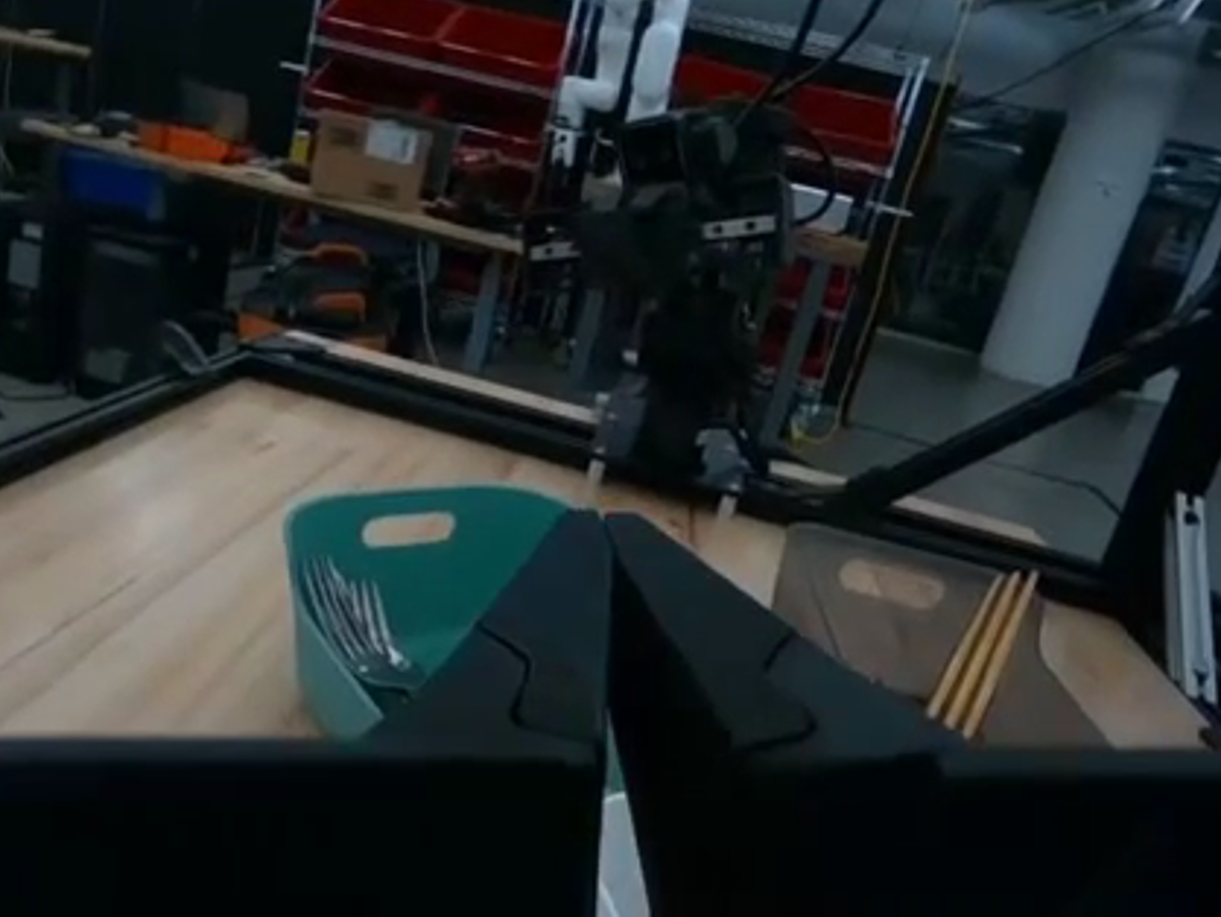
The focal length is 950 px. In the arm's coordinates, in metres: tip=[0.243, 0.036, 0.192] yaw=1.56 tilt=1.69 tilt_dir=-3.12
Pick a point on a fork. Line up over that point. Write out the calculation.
Fork: at (349, 600)
Where the gripper would land: below the picture
Error right in the picture: about -0.054 m
Error up in the picture: about 0.289 m
Picture right, in the arm's axes = (cos(yaw), sin(yaw)) = (cos(1.56), sin(1.56)) = (0.011, 1.000)
Picture up, in the arm's axes = (-sin(yaw), cos(yaw)) = (-1.000, 0.011)
Move = error right * picture right + error up * picture up = -0.054 * (0.011, 1.000) + 0.289 * (-1.000, 0.011) = (-0.290, -0.051) m
Target = tip + move = (0.243, 0.036) + (-0.290, -0.051) = (-0.047, -0.015) m
Length of the move = sqrt((-0.290)^2 + (-0.051)^2) = 0.294 m
Lined up before moving (within 0.02 m)? 0.294 >= 0.02, so no
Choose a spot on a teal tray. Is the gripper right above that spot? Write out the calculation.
Teal tray: at (465, 532)
Where the gripper would land: below the picture
Error right in the picture: about -0.010 m
Error up in the picture: about 0.350 m
Picture right, in the arm's axes = (cos(yaw), sin(yaw)) = (cos(1.56), sin(1.56)) = (0.011, 1.000)
Picture up, in the arm's axes = (-sin(yaw), cos(yaw)) = (-1.000, 0.011)
Move = error right * picture right + error up * picture up = -0.010 * (0.011, 1.000) + 0.350 * (-1.000, 0.011) = (-0.350, -0.006) m
Target = tip + move = (0.243, 0.036) + (-0.350, -0.006) = (-0.107, 0.030) m
Length of the move = sqrt((-0.350)^2 + (-0.006)^2) = 0.350 m
Lined up (within 0.02 m)? 0.350 >= 0.02, so no
